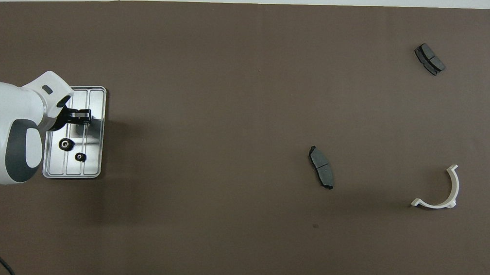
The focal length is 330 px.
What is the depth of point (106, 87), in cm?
88.8
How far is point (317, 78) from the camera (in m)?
0.90
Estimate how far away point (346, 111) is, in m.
0.89
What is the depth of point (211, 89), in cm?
89.6
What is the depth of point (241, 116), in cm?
88.7
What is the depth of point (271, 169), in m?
0.86
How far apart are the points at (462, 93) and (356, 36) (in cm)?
32.3
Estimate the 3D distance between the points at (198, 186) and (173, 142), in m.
0.14
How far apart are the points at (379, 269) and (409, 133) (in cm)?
36.0
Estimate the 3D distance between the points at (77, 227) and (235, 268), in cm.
40.8
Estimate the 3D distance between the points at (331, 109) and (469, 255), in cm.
51.0
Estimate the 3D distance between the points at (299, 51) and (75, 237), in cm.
75.5
